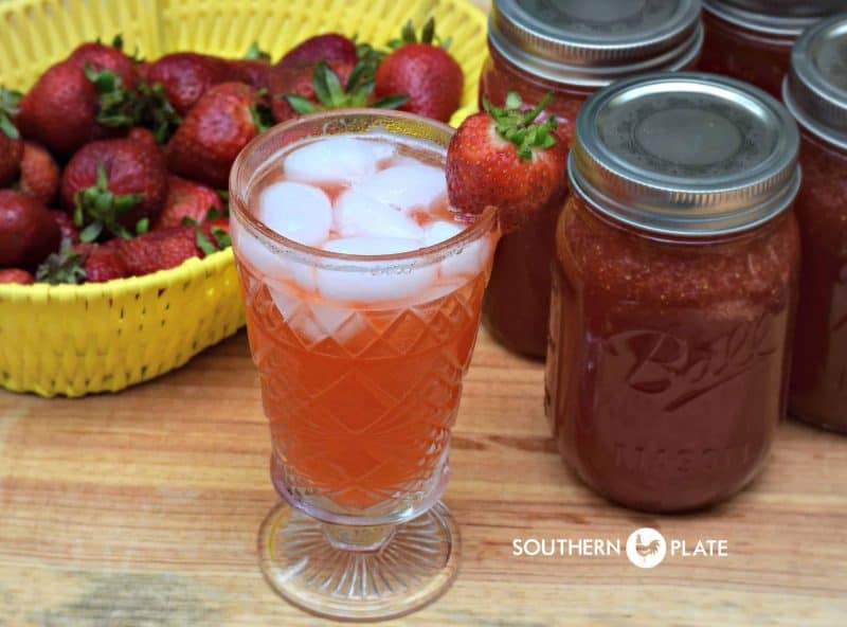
Camera-to-glass of strawberry lemonade located at (x=357, y=351) range? A rough figure will do.
Answer: About 64 centimetres
Camera-to-silver metal jar lid located at (x=685, y=155) range? A rough figure will do.
Answer: About 68 centimetres
Camera-to-mason jar located at (x=673, y=289) range? A rough figure will do.
Answer: About 67 centimetres
Camera-to-strawberry located at (x=506, y=162) range? A rough figure will do.
Answer: About 64 centimetres
Camera-to-ice cube located at (x=377, y=278) range? A rough figure will do.
Answer: About 62 centimetres
Between the two, the ice cube located at (x=377, y=278) and the glass of strawberry lemonade located at (x=357, y=351), which is the larger?
Answer: The glass of strawberry lemonade
Can you estimate how long the mason jar located at (x=673, y=289) is? A rough figure will do.
Answer: About 14 centimetres
Looking at the silver metal jar lid located at (x=685, y=155), how wide is it? A rough figure will do.
Answer: About 7 centimetres
